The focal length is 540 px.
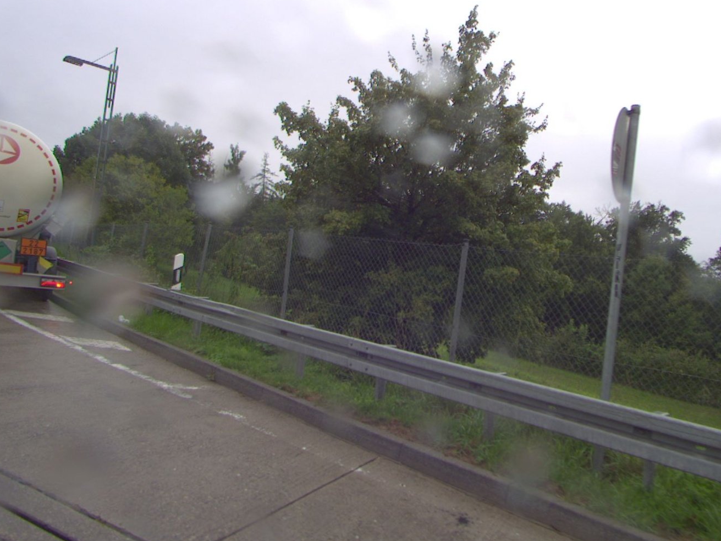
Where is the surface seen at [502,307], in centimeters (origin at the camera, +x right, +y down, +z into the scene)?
(351, 87, 1315)

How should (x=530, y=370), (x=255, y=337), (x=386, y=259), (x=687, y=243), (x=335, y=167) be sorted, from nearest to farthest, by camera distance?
(x=255, y=337) < (x=335, y=167) < (x=386, y=259) < (x=530, y=370) < (x=687, y=243)

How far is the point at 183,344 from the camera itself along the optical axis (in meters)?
8.06

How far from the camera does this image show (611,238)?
71.0 meters

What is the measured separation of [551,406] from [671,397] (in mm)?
11153

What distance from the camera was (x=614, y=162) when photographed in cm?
403

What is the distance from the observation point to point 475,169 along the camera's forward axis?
15.1 m

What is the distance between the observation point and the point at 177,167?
148 ft

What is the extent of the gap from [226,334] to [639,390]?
1421 inches

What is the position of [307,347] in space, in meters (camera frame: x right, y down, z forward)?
(-0.56, 0.80, 5.92)

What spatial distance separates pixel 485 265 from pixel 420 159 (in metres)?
2.86

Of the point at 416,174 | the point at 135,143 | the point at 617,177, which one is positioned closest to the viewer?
the point at 617,177

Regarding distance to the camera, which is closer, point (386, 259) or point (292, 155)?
point (292, 155)

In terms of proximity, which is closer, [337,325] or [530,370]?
[337,325]

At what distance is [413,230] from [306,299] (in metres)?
3.35

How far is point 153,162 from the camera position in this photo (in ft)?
146

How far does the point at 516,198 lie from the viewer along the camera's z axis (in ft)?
48.4

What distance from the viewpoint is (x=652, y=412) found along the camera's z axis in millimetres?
30388

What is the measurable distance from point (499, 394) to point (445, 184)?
23355 millimetres

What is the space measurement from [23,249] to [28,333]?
425 cm

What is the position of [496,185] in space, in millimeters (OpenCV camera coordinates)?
(3100, -1863, 12157)

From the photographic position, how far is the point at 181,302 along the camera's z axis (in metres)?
8.36
